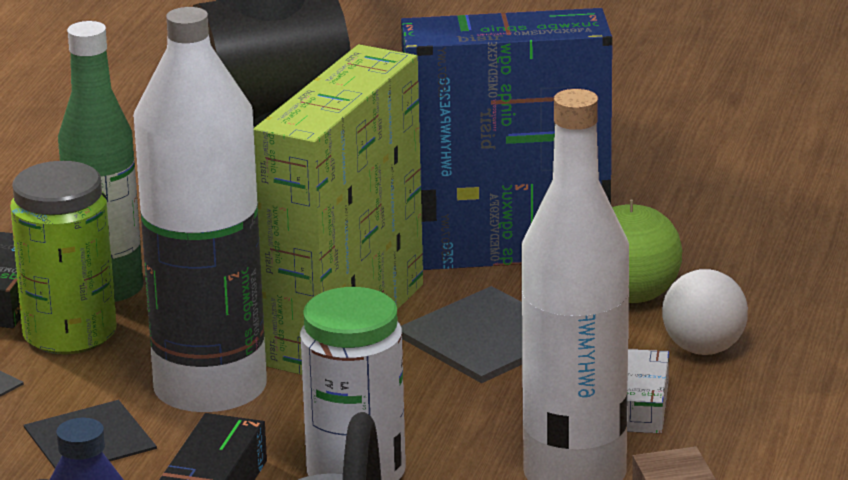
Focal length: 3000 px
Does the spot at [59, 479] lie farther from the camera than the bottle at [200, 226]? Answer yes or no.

No

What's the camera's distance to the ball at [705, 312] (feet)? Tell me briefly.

Somewhere near 7.6 feet.

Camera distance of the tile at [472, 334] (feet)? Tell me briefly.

Depth: 7.8 feet.

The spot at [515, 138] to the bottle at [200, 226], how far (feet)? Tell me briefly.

Close to 1.1 feet.

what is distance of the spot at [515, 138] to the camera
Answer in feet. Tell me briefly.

Around 8.0 feet.

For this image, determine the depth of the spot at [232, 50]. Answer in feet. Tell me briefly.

The camera is 8.0 feet from the spot at [232, 50].

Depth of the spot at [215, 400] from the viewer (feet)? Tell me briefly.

It's roughly 7.5 feet from the lens.

